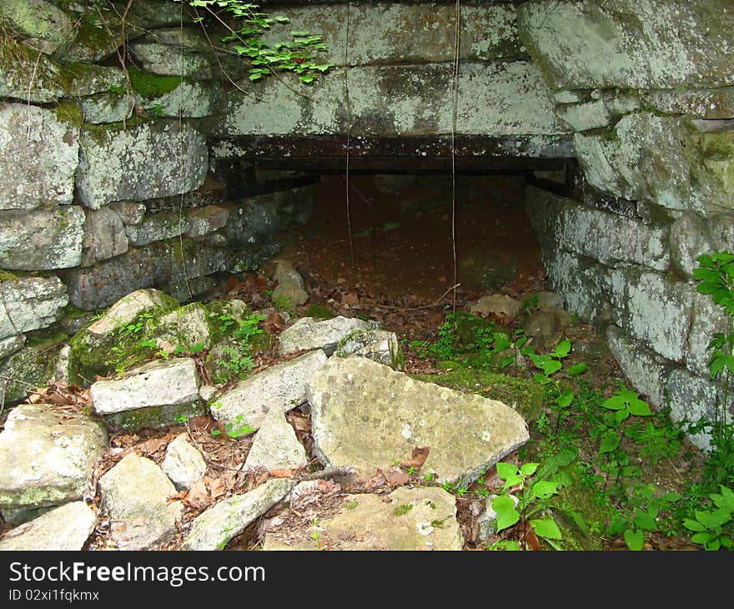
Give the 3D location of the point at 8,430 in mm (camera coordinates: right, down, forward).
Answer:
(-1740, 614, 3305)

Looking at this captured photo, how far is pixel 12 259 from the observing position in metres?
3.62

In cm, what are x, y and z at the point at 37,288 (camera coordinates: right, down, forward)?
(-180, -9, 371)

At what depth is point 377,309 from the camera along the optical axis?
5180mm

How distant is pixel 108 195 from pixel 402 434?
225 cm

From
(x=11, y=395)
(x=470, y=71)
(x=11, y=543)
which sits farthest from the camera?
(x=470, y=71)

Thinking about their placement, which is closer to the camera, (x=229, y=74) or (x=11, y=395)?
(x=11, y=395)

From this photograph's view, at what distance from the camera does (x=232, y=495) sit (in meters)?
3.16

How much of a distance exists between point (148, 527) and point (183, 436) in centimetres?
56

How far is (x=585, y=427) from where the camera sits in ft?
12.6

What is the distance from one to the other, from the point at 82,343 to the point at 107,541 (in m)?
1.25

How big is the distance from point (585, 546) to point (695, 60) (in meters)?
2.21

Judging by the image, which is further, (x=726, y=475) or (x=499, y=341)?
(x=499, y=341)

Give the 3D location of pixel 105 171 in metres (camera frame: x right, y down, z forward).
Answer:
(-1.53, -0.78, 3.98)

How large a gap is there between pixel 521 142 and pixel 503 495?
2.52 m

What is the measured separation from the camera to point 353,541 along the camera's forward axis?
2779mm

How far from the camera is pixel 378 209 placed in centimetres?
626

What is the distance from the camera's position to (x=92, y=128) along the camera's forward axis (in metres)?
3.87

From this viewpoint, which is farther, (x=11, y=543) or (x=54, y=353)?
(x=54, y=353)

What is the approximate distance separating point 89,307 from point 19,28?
5.02ft

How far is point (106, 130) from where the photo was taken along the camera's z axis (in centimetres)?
395

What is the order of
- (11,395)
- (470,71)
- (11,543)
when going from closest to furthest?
(11,543) < (11,395) < (470,71)
